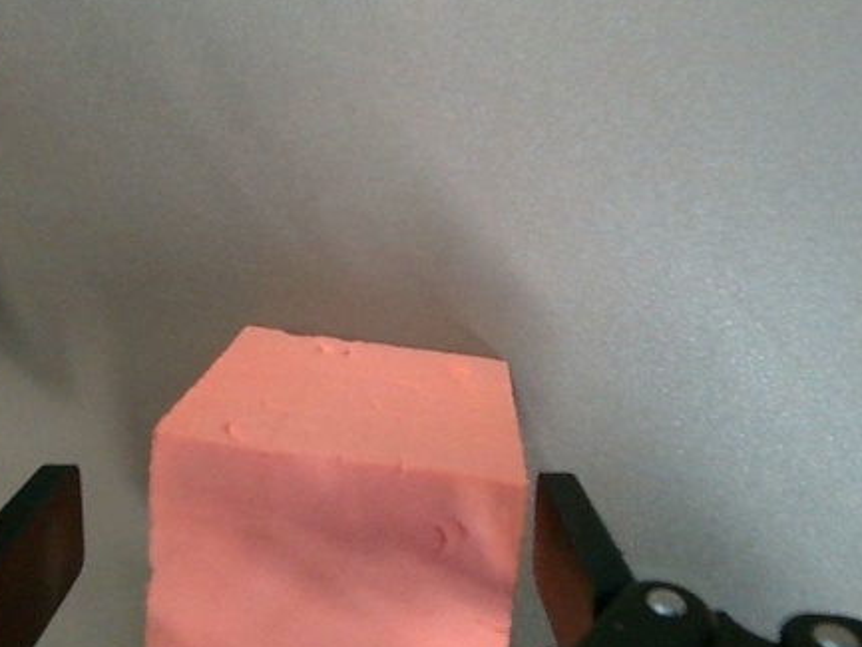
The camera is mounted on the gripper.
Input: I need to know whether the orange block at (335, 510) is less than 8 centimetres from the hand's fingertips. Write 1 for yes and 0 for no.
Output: 1
